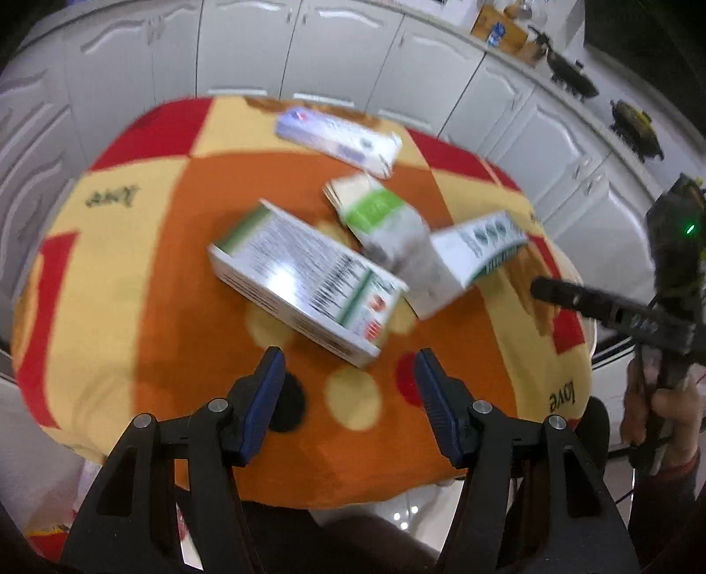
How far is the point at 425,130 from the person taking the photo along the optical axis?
1325 mm

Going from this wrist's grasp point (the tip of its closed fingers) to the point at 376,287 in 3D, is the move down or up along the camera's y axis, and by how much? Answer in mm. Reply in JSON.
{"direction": "up", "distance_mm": 35}

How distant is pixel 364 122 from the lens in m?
0.30

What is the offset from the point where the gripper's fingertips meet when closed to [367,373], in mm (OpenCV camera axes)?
(11, 14, 19)

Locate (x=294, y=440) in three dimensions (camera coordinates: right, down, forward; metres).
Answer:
(-0.028, 0.077, 0.120)

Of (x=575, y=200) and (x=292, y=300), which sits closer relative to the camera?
(x=292, y=300)

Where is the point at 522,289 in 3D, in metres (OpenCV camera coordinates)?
(0.173, 0.001, 0.231)

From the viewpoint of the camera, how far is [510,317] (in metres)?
0.21

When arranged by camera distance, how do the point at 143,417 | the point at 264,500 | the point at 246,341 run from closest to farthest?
the point at 143,417 < the point at 264,500 < the point at 246,341

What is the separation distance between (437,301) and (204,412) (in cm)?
13.8

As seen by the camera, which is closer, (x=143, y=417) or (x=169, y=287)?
(x=143, y=417)

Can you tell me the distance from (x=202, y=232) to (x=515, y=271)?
0.28 m

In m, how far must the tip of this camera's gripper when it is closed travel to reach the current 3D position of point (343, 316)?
0.02

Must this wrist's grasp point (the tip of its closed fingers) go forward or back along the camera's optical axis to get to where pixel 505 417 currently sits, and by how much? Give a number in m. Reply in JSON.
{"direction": "back", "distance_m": 0.063}

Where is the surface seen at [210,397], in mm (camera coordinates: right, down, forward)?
(-72, 56, 119)

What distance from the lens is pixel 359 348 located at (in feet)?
0.43

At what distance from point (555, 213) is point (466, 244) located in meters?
0.84

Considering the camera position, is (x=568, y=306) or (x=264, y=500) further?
(x=568, y=306)

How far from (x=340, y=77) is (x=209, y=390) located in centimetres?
141.1

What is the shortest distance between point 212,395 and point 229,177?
169 mm

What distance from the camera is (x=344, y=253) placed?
15.3cm

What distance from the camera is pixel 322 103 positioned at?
1.15 m

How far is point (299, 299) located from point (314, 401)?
5.4 cm

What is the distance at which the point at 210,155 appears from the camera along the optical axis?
0.669 feet

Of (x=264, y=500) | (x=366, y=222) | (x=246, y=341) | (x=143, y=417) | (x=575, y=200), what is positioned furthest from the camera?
(x=575, y=200)

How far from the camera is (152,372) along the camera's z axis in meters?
0.11

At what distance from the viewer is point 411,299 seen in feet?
0.57
